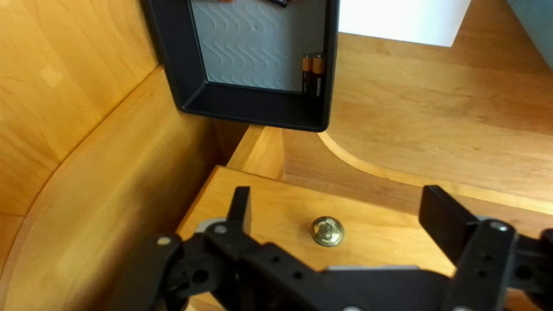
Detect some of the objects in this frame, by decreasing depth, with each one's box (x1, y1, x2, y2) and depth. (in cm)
wooden drawer: [177, 126, 553, 275], 47.2 cm
AA battery: [302, 54, 312, 95], 31.2 cm
black tray: [142, 0, 339, 132], 30.9 cm
AA battery: [310, 54, 326, 99], 30.6 cm
white paper sheet: [339, 0, 470, 47], 27.1 cm

